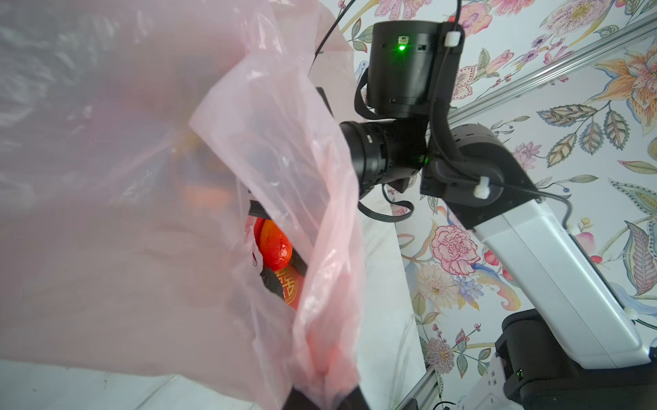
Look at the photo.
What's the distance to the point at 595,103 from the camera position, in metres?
0.634

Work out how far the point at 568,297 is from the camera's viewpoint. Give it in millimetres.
204

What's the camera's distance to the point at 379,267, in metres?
0.626

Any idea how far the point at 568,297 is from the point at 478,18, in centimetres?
63.1

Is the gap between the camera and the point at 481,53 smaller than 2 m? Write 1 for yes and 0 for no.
1

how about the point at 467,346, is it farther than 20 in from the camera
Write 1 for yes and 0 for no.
1

